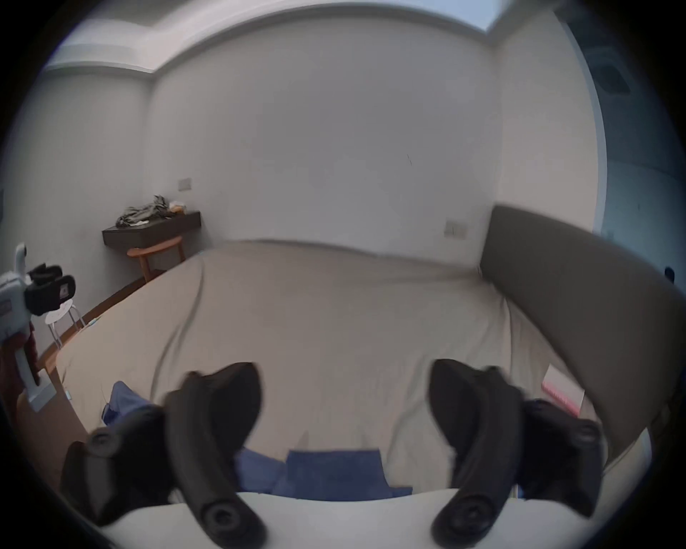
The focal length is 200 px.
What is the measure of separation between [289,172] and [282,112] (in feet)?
1.503

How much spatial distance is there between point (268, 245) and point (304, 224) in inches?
11.76

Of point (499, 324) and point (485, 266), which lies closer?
point (499, 324)

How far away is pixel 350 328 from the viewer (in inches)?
26.16

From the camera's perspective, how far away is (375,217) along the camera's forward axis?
1.311 metres

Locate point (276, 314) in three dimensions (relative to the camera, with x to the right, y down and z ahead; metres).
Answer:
(-0.238, 0.140, 0.694)

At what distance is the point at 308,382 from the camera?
1.496 ft

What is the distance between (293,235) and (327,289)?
710mm

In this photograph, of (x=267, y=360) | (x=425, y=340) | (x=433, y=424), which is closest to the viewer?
(x=433, y=424)

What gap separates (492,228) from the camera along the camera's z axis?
44.73 inches

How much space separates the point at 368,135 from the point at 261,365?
52.72 inches

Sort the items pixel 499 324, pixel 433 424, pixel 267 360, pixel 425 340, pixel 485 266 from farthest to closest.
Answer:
pixel 485 266
pixel 499 324
pixel 425 340
pixel 267 360
pixel 433 424

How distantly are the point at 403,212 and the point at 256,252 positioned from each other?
1.003 metres

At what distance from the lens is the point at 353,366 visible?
0.517 m

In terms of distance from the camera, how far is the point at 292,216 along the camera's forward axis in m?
1.373

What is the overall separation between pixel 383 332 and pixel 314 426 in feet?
1.250

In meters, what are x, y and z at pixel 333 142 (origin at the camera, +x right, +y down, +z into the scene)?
(-0.056, -0.857, 1.135)

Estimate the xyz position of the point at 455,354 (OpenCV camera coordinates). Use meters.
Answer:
(0.364, 0.254, 0.560)

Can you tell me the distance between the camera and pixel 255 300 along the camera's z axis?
0.762 metres

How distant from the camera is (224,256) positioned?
1.159 meters

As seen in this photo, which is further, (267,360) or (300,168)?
(300,168)

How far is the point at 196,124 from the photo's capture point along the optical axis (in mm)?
1096

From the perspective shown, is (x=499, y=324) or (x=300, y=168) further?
(x=300, y=168)
